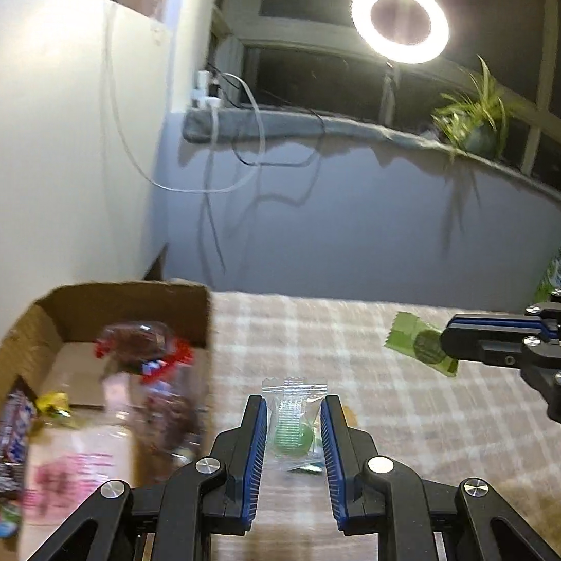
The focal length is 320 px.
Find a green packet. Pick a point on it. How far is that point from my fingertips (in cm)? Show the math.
Where the fingertips would meet: at (294, 406), depth ≈ 13.1 cm
Green packet: at (418, 342), depth ≈ 16.2 cm
Forward = object depth - fingertip depth = 16.2 - 13.1 = 3.1 cm
Right of the fingertips ≈ 6.7 cm
Down from the fingertips ≈ -2.4 cm
Distance = √(forward² + right² + down²) = √(3.1² + 6.7² + (-2.4)²) = 7.8 cm
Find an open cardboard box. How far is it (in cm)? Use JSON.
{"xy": [58, 311], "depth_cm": 23.2}
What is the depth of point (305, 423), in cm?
11.6
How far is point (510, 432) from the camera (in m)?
0.234
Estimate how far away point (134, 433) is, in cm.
16.3
